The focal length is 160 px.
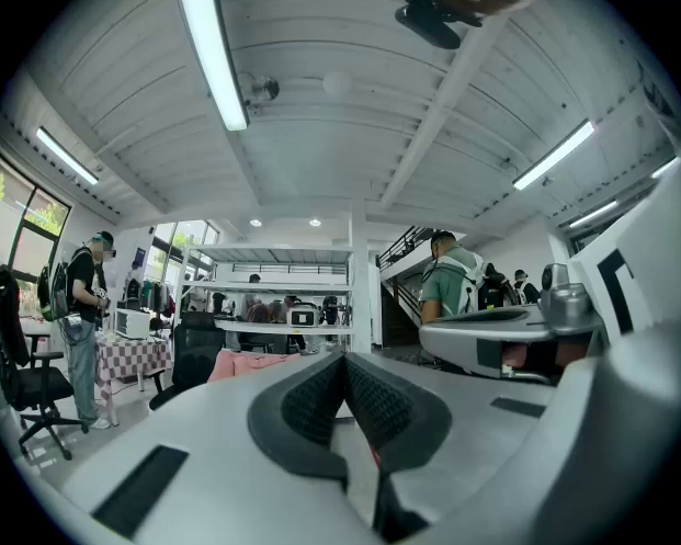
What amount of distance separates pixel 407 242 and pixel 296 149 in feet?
15.92

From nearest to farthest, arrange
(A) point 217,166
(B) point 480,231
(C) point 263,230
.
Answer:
1. (A) point 217,166
2. (B) point 480,231
3. (C) point 263,230

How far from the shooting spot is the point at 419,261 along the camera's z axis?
4.70 meters

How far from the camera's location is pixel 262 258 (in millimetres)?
2029

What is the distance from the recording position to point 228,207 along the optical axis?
7.310ft

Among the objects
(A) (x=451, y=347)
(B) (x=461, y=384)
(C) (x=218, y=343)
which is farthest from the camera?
(C) (x=218, y=343)

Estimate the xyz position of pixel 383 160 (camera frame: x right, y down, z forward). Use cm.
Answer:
(50.9, -134.7, 173.7)

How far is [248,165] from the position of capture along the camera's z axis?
1659 millimetres

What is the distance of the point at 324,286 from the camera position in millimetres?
1603

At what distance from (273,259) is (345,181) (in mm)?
1434

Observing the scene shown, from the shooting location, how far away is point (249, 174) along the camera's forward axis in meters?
1.75

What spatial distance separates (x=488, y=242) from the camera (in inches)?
126.50

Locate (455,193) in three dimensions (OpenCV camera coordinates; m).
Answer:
(1.783, -1.232, 2.124)

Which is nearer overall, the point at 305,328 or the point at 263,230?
the point at 305,328

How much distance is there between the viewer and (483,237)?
10.091ft

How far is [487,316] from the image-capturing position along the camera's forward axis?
0.11m

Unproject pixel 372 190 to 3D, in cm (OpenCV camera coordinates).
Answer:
(46.4, -121.2, 226.7)

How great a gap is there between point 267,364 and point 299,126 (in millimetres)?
2128

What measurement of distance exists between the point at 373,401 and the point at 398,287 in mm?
6036

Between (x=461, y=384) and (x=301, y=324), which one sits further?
(x=301, y=324)

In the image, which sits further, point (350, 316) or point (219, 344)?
point (350, 316)

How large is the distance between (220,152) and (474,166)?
311.4 cm

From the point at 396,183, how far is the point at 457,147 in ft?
2.82
